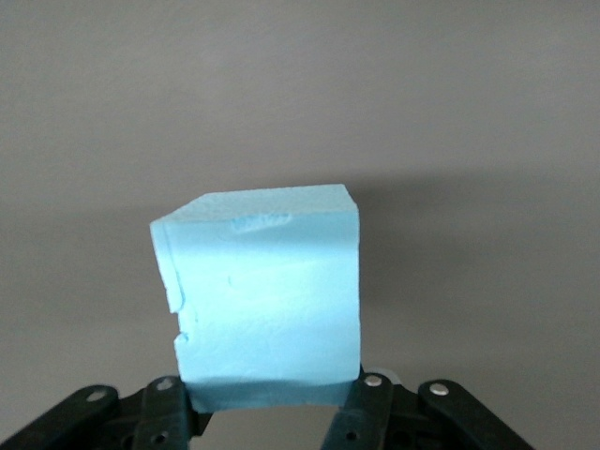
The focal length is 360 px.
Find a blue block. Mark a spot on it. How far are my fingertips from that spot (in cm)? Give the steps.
Where the fingertips would meet: pixel (280, 366), depth ≈ 16.4 cm
Blue block: pixel (259, 264), depth ≈ 9.5 cm
Forward = object depth - fingertip depth = 9.5 - 16.4 = -6.9 cm
Right of the fingertips ≈ -0.1 cm
Down from the fingertips ≈ -5.3 cm
Total distance = sqrt(forward^2 + right^2 + down^2) = sqrt((-6.9)^2 + (-0.1)^2 + (-5.3)^2) = 8.7 cm
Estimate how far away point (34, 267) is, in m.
0.310
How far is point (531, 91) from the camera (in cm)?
26.8
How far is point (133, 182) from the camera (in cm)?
28.8
